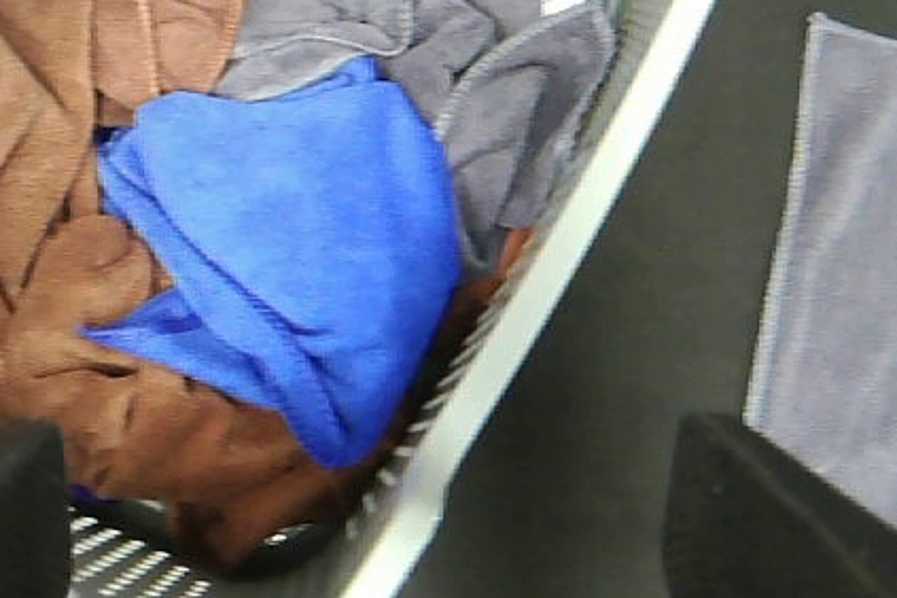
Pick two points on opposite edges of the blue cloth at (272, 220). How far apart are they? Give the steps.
True size ≈ 15.4 cm
Edges: (115, 134), (441, 313)
Size in pixels = sqrt((441 - 115)^2 + (313 - 134)^2) = 372 px
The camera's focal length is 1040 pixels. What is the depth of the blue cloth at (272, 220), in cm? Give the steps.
Depth = focal length * true size / size in pixels = 1040 * 15.4 / 372 = 43.1 cm
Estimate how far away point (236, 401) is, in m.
0.391
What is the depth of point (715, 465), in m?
0.106
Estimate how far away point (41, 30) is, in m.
0.414
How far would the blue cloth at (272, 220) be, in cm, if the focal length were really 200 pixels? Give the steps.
Depth = focal length * true size / size in pixels = 200 * 15.4 / 372 = 8.3 cm
